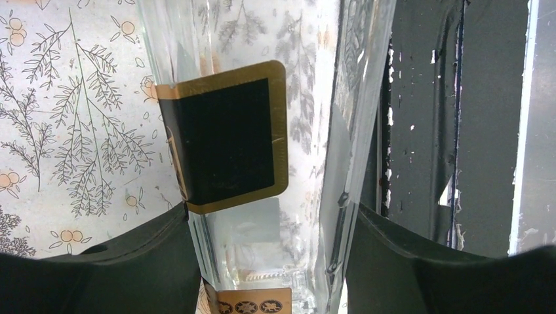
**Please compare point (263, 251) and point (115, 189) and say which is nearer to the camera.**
point (263, 251)

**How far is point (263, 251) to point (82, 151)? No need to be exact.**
approximately 19 cm

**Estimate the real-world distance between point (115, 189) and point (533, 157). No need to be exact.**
approximately 36 cm

